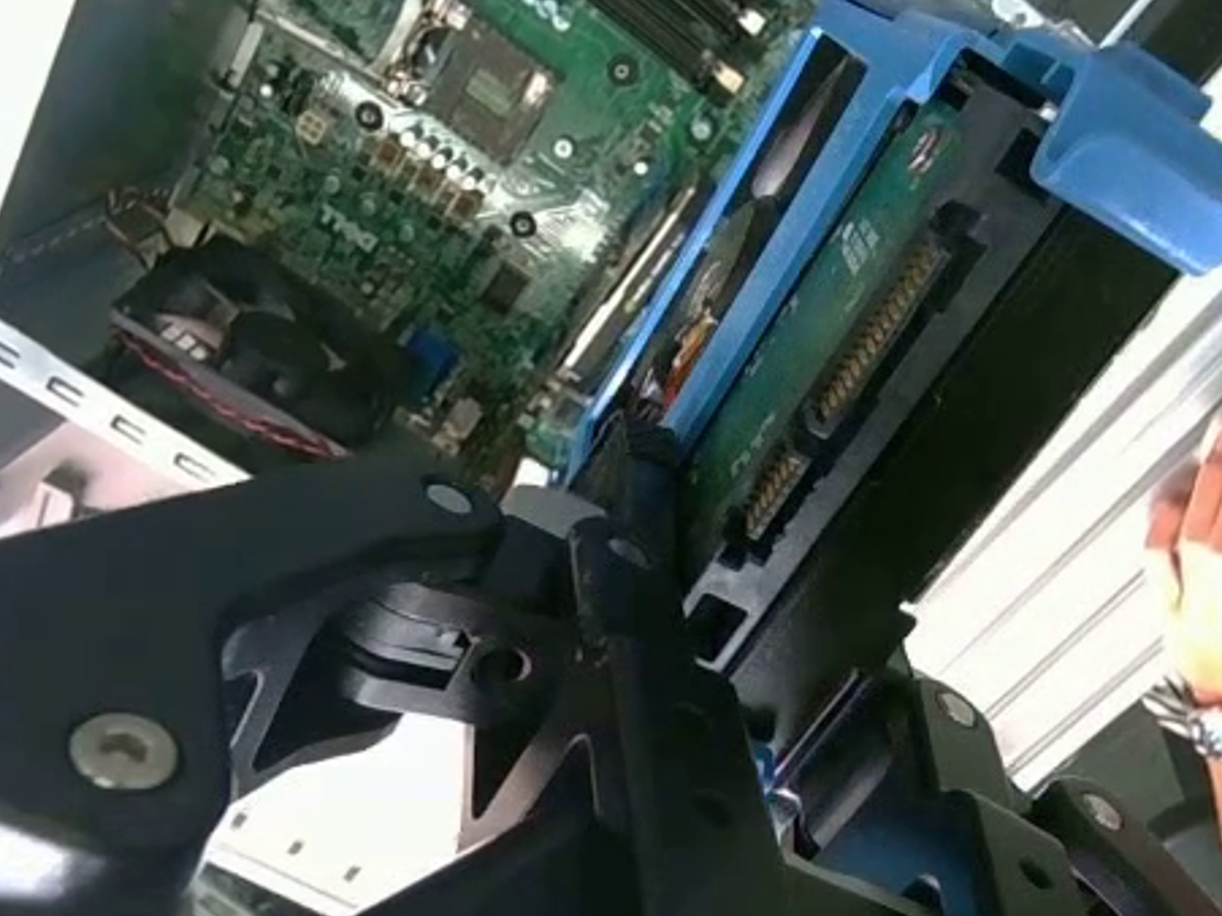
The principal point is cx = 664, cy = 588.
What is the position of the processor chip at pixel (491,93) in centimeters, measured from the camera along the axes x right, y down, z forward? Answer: (-6.9, -19.9, 43.0)
